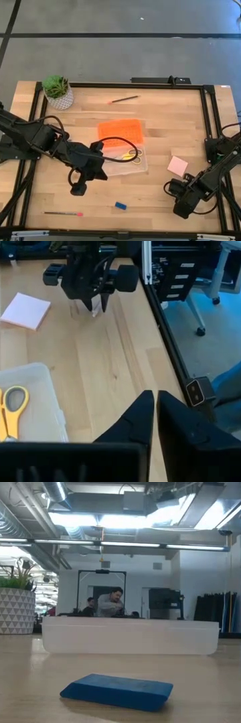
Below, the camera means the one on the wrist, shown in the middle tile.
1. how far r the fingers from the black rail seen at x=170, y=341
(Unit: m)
0.393 m.
